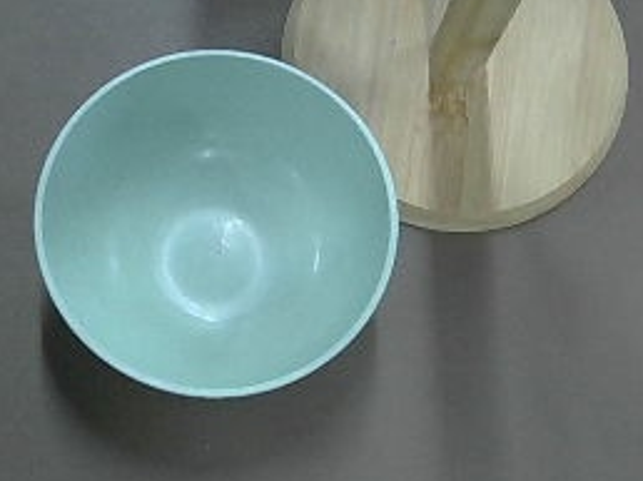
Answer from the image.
Work out how far the green bowl is from the camera's viewpoint. Report lengths in cm. Answer in JSON.
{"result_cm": 47.5}
Determine the physical width of the green bowl. Report lengths in cm. Answer in JSON.
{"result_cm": 13.4}
Can you tell how far the wooden stand seen at (x=472, y=38) is from the camera? Report lengths in cm. Answer in JSON.
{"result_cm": 45.1}
